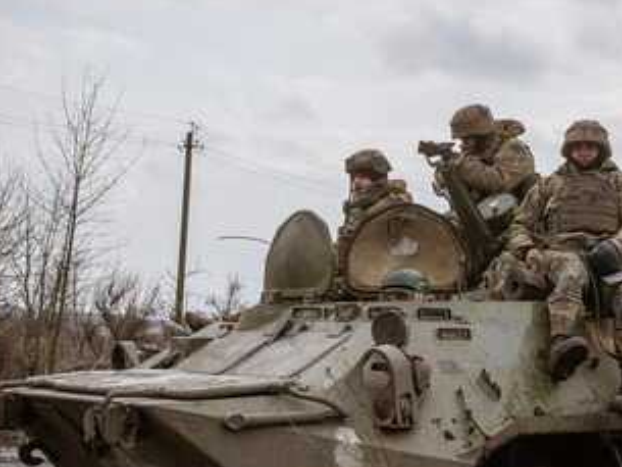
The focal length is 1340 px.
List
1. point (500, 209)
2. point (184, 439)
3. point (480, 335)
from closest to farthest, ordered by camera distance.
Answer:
point (184, 439) → point (480, 335) → point (500, 209)

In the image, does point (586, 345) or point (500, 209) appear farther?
point (500, 209)

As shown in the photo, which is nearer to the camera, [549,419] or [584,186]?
[549,419]

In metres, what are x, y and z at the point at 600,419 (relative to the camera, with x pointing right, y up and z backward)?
(1.29, -0.82, -5.85)

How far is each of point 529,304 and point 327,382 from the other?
120cm

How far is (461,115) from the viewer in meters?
7.80

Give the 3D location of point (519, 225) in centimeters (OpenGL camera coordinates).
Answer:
(109, 4, -697)

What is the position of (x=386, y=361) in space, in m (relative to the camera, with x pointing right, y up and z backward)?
(0.30, -0.50, -5.23)

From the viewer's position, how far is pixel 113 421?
494 cm

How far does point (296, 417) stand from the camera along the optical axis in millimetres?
5054

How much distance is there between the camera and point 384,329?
5.55 m

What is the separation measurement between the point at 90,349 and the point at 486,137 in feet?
51.7

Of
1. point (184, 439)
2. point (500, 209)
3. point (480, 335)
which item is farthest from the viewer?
point (500, 209)

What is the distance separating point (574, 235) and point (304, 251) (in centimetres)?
137

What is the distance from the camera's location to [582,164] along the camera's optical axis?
22.3ft

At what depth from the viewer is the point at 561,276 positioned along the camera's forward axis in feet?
19.6

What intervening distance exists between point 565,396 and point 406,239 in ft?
4.31

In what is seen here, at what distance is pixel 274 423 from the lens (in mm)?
4993

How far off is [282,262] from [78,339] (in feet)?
58.3

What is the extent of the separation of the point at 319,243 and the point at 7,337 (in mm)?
16389

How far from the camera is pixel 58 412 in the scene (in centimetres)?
577

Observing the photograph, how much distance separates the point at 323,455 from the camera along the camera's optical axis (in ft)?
16.6
